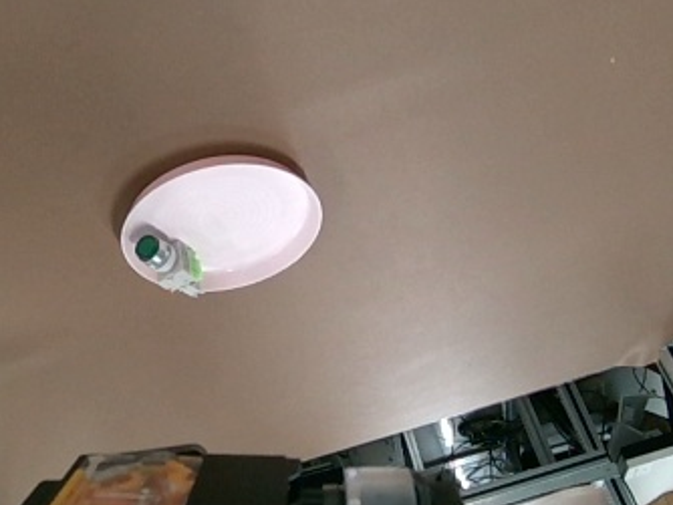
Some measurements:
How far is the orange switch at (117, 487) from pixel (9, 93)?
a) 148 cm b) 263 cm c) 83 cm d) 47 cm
d
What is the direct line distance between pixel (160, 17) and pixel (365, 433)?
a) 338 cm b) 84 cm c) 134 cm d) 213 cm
b
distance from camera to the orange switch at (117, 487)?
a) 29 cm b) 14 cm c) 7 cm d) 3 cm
b
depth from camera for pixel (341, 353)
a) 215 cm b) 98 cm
b
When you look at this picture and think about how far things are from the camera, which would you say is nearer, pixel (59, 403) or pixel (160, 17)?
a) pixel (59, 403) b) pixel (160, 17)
b
